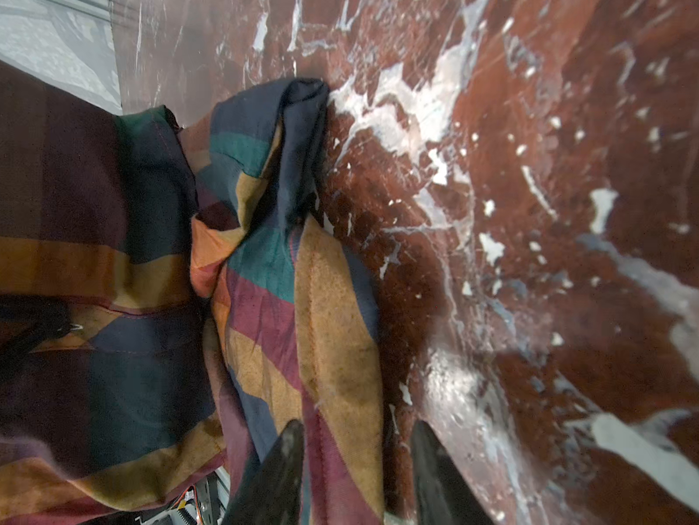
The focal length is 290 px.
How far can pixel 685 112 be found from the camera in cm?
6.1

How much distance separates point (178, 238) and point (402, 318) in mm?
190

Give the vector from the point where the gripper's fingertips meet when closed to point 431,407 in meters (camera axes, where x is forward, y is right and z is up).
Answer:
(0.021, 0.032, -0.002)

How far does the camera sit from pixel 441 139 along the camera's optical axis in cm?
10.2

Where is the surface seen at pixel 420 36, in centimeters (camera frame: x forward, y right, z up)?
(10.4, 2.5, 7.4)

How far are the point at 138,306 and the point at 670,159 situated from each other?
10.72 inches

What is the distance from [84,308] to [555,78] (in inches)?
10.70

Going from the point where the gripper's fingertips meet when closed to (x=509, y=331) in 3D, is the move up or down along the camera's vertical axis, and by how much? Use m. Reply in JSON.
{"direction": "up", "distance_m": 0.031}

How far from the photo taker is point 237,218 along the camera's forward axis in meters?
0.183

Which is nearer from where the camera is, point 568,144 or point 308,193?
point 568,144

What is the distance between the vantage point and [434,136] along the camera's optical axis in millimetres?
104

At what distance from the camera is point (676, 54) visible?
0.061 m

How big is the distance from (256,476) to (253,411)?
14.0 cm

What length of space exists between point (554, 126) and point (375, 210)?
0.220 ft

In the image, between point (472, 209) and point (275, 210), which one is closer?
point (472, 209)

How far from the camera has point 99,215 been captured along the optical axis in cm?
20.3

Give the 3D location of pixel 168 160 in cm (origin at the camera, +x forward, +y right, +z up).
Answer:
(22.9, -13.8, 7.3)

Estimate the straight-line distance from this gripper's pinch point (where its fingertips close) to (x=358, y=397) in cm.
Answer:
2.2

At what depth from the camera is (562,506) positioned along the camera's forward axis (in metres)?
0.085

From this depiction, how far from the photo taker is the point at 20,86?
0.594ft

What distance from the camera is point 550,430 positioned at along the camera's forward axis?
0.085 m

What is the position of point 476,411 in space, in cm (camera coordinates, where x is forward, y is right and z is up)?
(10.2, 4.4, -4.9)

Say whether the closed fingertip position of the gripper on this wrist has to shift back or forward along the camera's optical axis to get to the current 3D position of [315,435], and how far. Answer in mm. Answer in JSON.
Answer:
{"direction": "forward", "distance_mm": 21}

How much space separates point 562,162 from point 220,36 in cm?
24.9

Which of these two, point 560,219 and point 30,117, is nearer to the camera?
point 560,219

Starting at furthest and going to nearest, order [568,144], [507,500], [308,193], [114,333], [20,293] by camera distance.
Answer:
[114,333], [20,293], [308,193], [507,500], [568,144]

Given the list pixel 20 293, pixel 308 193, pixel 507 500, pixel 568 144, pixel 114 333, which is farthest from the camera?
pixel 114 333
